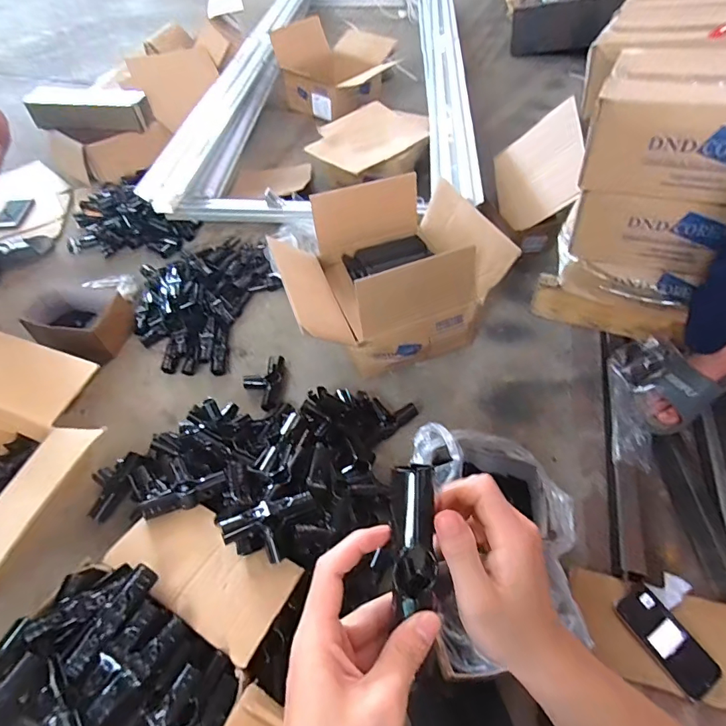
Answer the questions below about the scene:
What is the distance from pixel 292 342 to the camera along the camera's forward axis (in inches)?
43.61

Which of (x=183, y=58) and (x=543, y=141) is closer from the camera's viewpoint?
(x=543, y=141)

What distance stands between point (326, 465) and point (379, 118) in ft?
4.223

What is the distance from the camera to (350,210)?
42.93 inches

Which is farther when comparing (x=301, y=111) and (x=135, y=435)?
(x=301, y=111)

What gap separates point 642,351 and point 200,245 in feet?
4.006

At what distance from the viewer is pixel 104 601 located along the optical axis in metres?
0.572

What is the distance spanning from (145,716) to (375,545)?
1.486 ft

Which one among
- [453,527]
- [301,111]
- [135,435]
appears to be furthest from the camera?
[301,111]

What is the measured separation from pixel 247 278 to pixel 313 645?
106.0 centimetres

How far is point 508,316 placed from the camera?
1.153 meters

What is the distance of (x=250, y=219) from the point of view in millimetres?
1254

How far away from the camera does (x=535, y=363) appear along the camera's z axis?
1.022 metres

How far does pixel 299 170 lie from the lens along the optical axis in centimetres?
158.5

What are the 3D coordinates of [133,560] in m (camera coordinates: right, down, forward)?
(-0.329, 0.282, 0.633)

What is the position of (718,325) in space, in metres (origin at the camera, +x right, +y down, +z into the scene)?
(0.568, -0.060, 0.708)

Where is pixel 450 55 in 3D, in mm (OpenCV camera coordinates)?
(356, -1247, 1795)

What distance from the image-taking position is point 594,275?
0.876 m

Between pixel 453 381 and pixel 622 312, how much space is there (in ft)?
1.234

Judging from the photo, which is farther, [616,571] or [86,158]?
[86,158]

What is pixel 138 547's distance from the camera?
2.133 ft

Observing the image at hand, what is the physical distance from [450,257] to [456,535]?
725mm

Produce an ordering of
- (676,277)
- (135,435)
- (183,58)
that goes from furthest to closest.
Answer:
(183,58), (135,435), (676,277)
